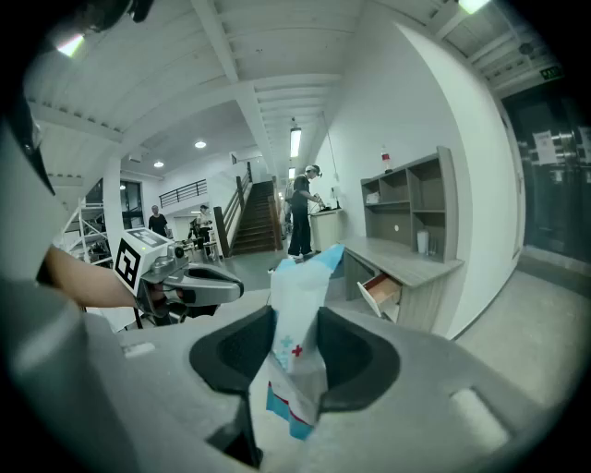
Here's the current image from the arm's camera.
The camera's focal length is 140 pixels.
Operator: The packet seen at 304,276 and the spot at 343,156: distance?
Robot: 7.2 feet.
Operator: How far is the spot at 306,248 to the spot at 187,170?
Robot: 14.8 feet.
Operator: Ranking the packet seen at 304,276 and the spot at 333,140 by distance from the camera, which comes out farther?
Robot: The spot at 333,140.
